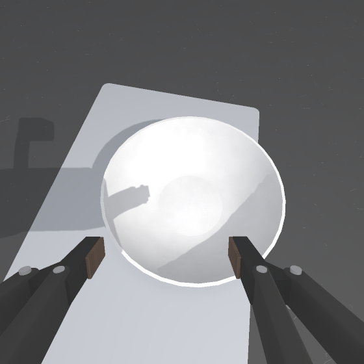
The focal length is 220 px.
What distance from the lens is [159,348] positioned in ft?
0.71

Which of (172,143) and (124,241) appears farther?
(172,143)

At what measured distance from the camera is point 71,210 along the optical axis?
0.27 m

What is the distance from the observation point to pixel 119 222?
0.23 metres

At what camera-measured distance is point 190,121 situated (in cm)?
27.6

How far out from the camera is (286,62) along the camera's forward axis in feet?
1.36

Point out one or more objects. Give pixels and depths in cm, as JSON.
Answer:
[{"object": "bowl", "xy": [190, 199], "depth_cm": 28.1}]

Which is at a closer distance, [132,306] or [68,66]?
[132,306]

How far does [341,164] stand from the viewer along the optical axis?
319 millimetres

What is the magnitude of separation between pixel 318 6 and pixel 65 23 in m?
0.56

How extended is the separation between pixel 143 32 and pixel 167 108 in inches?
8.21

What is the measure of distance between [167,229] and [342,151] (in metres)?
0.28

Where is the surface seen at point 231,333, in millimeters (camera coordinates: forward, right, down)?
(223, 50, 153)

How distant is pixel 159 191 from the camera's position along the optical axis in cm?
28.4

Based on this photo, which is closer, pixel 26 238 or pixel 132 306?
pixel 132 306

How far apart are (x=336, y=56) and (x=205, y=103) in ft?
0.96

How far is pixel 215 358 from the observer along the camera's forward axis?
214 millimetres

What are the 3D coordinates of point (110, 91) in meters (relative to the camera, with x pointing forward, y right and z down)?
(0.365, -0.117, -0.149)
